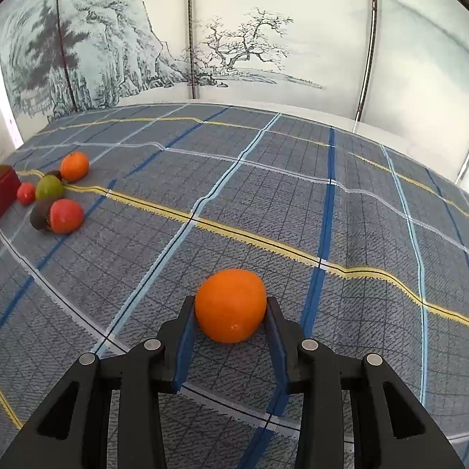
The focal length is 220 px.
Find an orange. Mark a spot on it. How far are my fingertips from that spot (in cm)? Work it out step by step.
Where the fingertips would meet: at (231, 305), depth ≈ 12.9 cm
Orange: at (231, 298), depth ≈ 10.3 cm
Forward = object depth - fingertip depth = 10.3 - 12.9 = -2.6 cm
Right of the fingertips ≈ 0.0 cm
Down from the fingertips ≈ -1.1 cm
Distance = √(forward² + right² + down²) = √((-2.6)² + 0.0² + (-1.1)²) = 2.8 cm
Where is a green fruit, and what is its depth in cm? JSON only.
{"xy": [49, 186], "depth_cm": 18.0}
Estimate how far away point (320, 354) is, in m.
0.07
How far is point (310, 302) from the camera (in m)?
0.13
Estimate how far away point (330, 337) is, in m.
0.12
